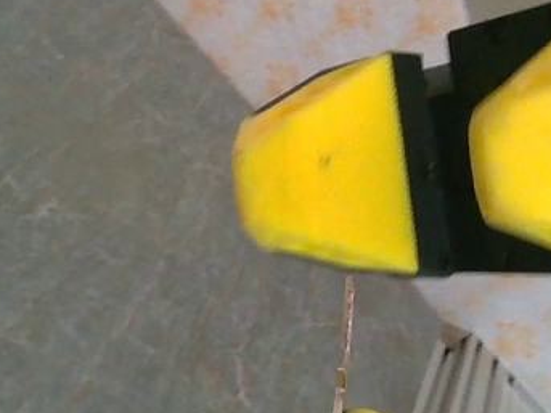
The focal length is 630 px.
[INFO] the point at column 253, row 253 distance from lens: 57.6 cm
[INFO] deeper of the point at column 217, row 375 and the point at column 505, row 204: The point at column 217, row 375
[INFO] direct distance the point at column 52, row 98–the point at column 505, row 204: 50.0 cm
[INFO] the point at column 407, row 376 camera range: 61.7 cm
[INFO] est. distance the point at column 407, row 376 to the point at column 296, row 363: 15.5 cm
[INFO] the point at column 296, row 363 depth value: 51.9 cm
